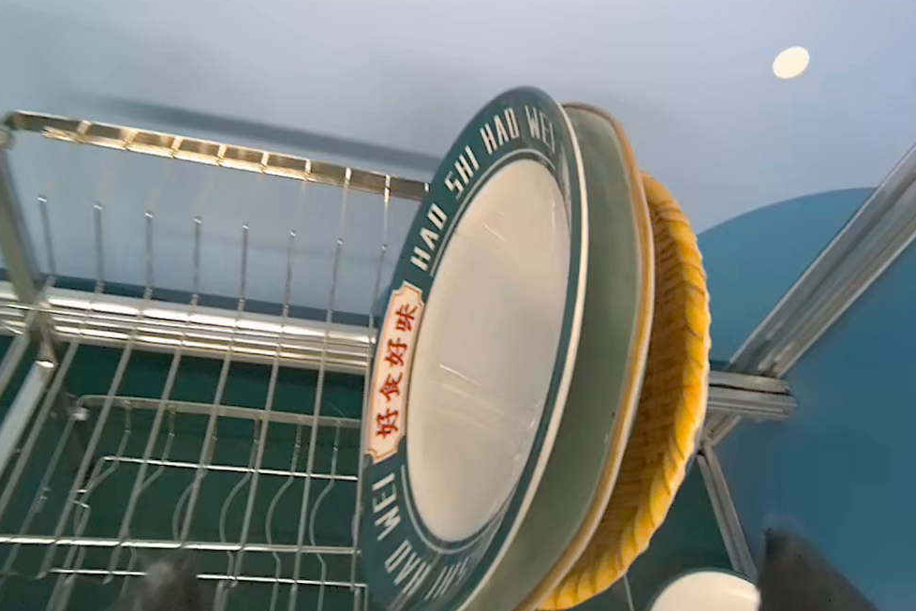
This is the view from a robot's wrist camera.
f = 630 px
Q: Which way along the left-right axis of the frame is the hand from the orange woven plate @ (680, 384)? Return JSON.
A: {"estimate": "left"}
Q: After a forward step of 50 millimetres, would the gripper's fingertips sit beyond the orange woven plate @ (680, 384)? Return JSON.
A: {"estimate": false}
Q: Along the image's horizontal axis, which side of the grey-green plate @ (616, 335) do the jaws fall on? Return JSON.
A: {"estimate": "left"}
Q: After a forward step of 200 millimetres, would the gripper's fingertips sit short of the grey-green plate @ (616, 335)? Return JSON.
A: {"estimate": false}
